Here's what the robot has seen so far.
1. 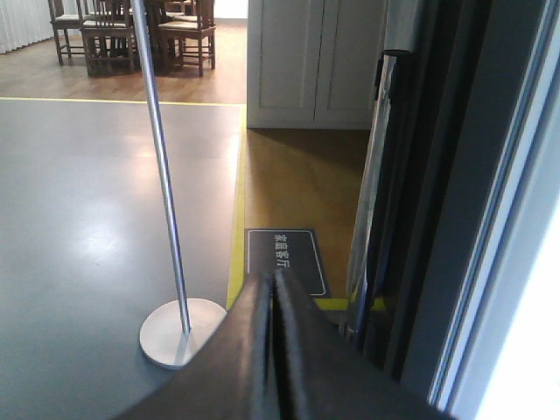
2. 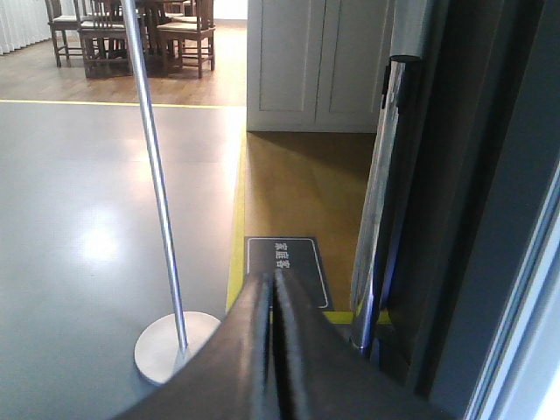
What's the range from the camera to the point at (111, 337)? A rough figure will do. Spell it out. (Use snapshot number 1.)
one hundred thirty-five centimetres
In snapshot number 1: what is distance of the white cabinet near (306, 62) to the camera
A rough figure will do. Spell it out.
two hundred eighty-five centimetres
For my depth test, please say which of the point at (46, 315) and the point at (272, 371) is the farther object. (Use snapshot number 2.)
the point at (46, 315)
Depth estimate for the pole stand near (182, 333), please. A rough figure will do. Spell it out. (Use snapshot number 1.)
one hundred thirty centimetres
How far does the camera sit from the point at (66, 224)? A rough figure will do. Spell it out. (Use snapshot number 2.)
one hundred eighty-three centimetres
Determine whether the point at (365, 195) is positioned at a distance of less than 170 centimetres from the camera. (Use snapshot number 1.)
yes
